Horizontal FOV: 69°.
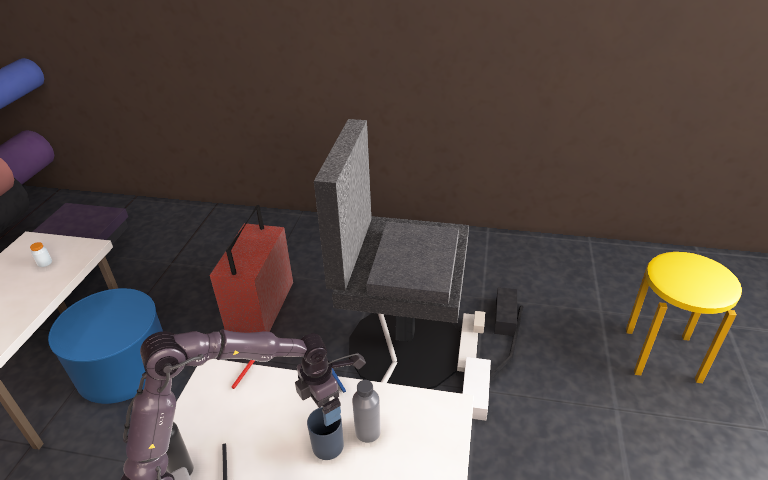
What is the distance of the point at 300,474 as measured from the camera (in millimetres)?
1467

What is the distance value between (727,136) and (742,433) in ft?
4.811

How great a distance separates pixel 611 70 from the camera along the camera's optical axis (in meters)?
2.790

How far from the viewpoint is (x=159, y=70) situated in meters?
3.272

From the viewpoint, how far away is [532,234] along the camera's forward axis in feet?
11.242

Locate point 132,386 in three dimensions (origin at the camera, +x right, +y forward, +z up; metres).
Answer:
(-1.115, 2.495, -0.650)

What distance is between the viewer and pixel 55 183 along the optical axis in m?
3.970

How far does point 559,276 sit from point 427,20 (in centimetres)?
153.2

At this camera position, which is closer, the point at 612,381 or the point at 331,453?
the point at 331,453

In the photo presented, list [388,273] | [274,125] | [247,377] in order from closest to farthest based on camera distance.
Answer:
[247,377], [388,273], [274,125]

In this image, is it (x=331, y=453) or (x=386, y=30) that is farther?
(x=386, y=30)

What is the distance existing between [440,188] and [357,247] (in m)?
1.160

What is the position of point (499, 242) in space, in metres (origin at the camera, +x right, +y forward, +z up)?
(0.692, 3.371, -0.015)

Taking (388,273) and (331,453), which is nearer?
(331,453)

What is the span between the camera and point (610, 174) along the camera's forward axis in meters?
3.124

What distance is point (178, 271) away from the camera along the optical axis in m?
3.229

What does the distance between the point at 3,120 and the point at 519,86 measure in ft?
10.874

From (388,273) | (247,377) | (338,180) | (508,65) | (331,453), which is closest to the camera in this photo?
(331,453)

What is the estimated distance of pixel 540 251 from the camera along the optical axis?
3294mm

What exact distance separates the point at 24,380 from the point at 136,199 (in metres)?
1.542

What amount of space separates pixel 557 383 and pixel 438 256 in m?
0.841

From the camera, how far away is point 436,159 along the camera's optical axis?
3276 mm

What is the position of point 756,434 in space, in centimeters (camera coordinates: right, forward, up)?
(152.8, 230.8, -79.8)
